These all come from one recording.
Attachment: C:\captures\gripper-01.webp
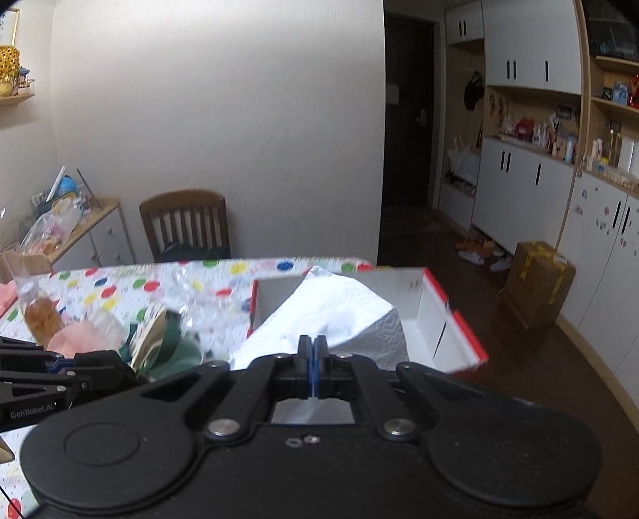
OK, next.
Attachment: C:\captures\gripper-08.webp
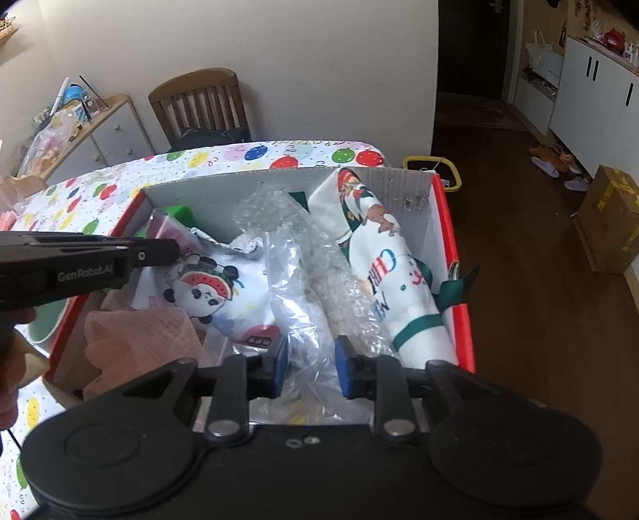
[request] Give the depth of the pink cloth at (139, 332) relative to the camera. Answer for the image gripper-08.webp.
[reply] The distance between the lens and the pink cloth at (139, 332) is 0.17 meters.
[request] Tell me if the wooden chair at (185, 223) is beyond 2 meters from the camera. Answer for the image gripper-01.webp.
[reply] No
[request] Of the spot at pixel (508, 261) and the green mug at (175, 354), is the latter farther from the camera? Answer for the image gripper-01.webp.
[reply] No
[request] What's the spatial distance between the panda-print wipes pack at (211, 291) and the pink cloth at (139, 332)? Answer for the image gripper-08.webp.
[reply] The panda-print wipes pack at (211, 291) and the pink cloth at (139, 332) sit about 0.06 meters from each other.
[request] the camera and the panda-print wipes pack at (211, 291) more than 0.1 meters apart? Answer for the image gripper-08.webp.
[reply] Yes
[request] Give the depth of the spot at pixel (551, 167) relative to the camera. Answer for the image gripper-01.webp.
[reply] The camera sees the spot at pixel (551, 167) at a depth of 1.34 meters.
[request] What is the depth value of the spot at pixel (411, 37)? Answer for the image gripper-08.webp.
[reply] The distance between the lens and the spot at pixel (411, 37) is 0.75 meters.
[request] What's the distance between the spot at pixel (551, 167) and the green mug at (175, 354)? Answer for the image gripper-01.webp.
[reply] The segment joining the spot at pixel (551, 167) and the green mug at (175, 354) has a length of 2.10 meters.
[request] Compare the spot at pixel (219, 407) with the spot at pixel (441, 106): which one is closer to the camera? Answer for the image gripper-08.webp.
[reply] Weighing the spot at pixel (219, 407) against the spot at pixel (441, 106) for camera distance, the nearer is the spot at pixel (219, 407).
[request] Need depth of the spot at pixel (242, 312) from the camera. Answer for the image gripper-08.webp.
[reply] In camera coordinates, the spot at pixel (242, 312) has a depth of 0.20 meters.
